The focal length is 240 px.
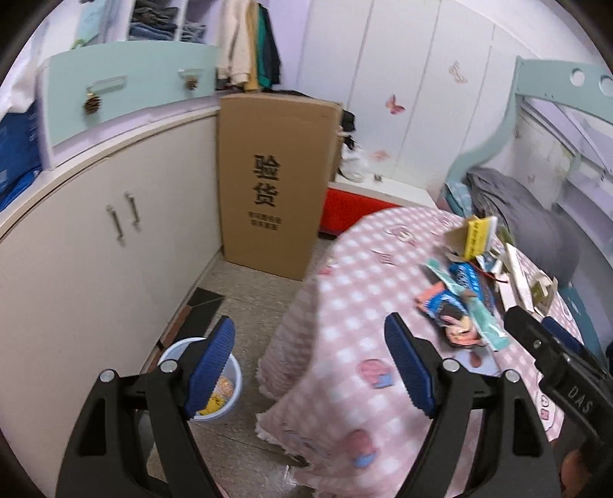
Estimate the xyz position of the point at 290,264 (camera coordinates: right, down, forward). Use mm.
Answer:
(-90, 39, 1138)

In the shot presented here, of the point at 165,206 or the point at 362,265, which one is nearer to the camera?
the point at 362,265

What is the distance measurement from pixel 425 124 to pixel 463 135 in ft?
0.93

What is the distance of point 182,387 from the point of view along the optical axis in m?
0.06

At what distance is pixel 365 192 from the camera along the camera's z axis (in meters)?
1.25

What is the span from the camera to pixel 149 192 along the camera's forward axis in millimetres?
552

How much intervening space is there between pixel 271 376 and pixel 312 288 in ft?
1.18

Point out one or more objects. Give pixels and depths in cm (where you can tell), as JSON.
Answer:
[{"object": "cream cabinet", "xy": [95, 245]}, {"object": "pale blue plastic waste bin", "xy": [233, 387]}, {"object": "pink-and-white checked cloth", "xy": [356, 275], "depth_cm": 25.3}]

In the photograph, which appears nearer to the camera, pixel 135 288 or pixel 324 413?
pixel 324 413

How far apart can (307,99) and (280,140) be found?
185 millimetres

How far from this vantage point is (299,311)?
30.9 cm

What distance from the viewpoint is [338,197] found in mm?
1253

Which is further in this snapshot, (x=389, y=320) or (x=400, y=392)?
(x=400, y=392)

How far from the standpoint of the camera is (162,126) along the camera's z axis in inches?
19.86

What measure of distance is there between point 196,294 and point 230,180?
0.55 metres

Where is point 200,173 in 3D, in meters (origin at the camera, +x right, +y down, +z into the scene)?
(-0.416, -0.318, 0.794)

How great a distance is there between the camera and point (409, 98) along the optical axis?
3.585 ft

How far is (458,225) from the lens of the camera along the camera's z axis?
15.76 inches
